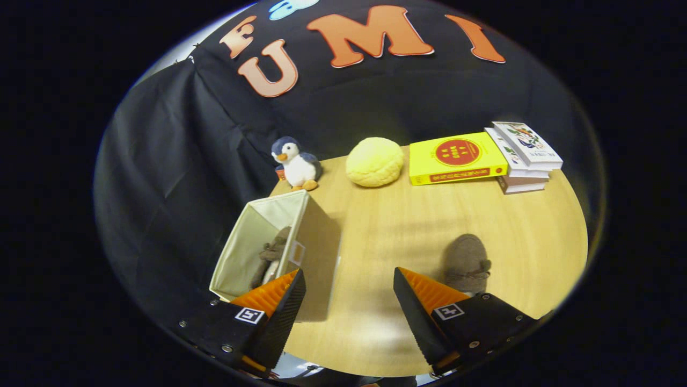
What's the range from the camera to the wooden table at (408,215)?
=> 39.9 centimetres, roughly.
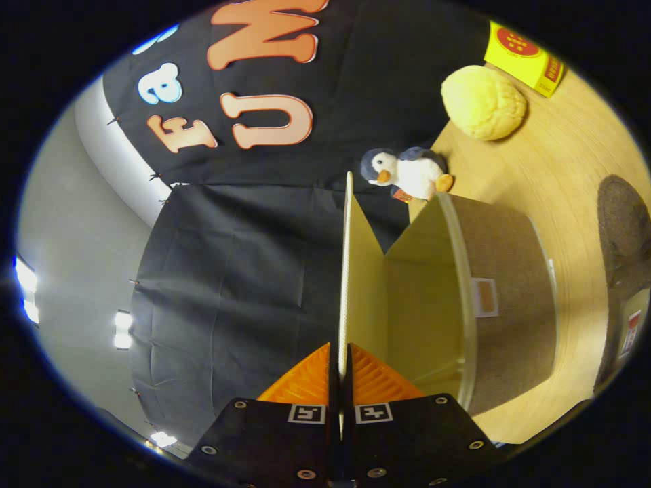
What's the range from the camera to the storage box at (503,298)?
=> 14.0 centimetres, roughly.
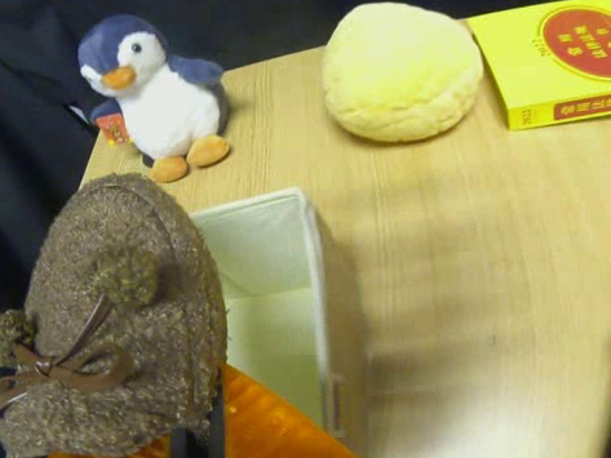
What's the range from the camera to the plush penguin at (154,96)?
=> 43.2 centimetres, roughly.
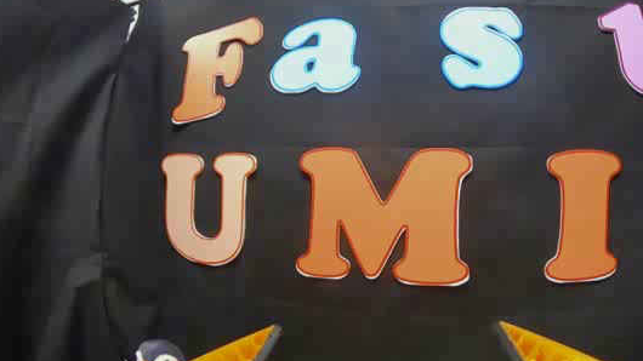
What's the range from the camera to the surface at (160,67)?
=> 116.5 centimetres, roughly.
